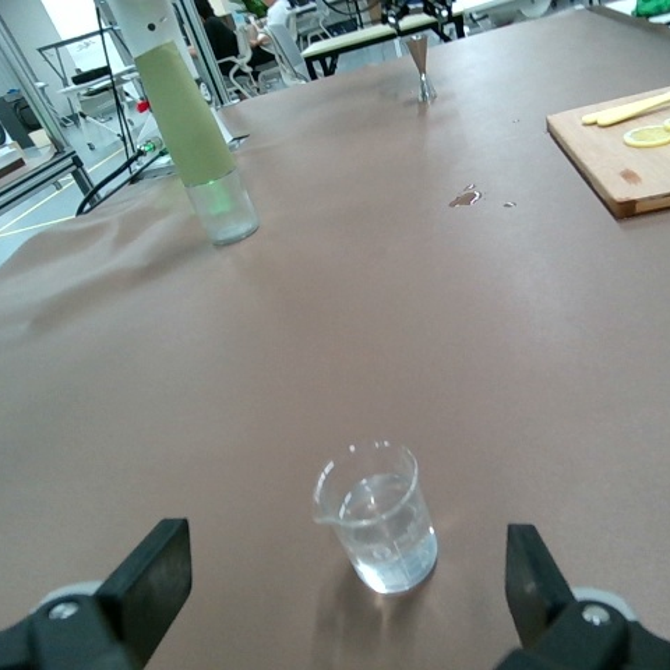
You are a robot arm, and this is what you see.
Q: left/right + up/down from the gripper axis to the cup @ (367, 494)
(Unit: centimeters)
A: 0.1 cm right and 3.2 cm down.
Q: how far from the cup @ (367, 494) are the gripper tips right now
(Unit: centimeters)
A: Roughly 11.0 cm.
